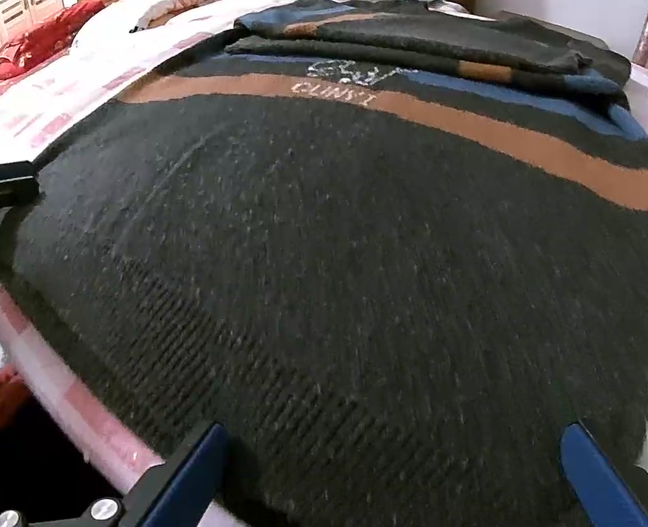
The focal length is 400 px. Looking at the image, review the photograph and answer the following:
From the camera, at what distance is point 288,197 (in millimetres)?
176

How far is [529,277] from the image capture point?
0.429 ft

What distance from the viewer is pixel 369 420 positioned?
0.106 meters

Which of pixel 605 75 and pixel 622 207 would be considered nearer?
pixel 622 207

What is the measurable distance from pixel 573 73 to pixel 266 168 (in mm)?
224

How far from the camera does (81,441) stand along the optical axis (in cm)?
12.2

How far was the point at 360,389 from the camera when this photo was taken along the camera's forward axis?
0.371ft

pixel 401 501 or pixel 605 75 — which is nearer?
pixel 401 501

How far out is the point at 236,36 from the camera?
1.219 feet

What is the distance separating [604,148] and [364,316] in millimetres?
178

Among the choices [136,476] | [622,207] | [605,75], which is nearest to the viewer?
[136,476]

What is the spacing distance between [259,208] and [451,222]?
82mm

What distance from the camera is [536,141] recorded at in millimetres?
192

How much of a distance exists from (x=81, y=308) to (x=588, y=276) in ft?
0.687

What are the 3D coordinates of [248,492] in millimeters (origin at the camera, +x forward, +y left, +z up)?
(100, 24, -63)

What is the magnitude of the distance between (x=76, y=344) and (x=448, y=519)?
0.156 meters

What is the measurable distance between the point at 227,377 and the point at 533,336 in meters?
0.100

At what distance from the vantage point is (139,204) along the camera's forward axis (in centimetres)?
19.2

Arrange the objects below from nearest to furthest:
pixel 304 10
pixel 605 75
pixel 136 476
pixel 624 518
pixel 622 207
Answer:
pixel 624 518
pixel 136 476
pixel 622 207
pixel 605 75
pixel 304 10

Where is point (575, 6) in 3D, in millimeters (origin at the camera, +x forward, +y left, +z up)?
(1167, -955, 1118)

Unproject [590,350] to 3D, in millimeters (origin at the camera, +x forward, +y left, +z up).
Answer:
(108, -87, -27)

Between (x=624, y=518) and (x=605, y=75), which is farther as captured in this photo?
(x=605, y=75)

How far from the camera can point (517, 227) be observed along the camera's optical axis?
149 mm
